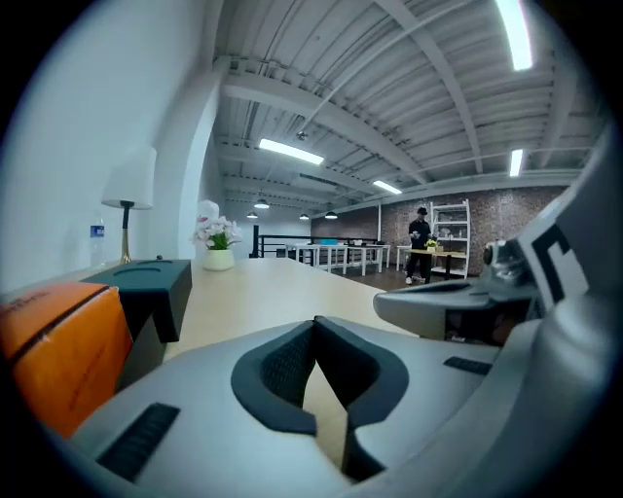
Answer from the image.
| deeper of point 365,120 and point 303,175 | Point 303,175 |
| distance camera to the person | 2.4 meters |
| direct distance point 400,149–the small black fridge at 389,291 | Not in view |
